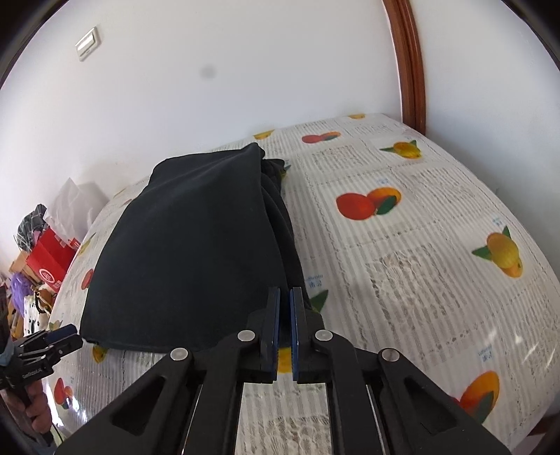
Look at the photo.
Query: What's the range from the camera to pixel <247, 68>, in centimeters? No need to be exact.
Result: 44 centimeters
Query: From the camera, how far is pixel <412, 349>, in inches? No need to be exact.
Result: 5 inches
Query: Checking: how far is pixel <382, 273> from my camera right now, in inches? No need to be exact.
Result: 7 inches
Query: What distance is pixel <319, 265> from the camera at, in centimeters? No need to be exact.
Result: 22 centimeters
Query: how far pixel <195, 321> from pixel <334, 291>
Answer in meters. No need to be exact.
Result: 0.12 meters
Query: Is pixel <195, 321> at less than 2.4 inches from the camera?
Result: no
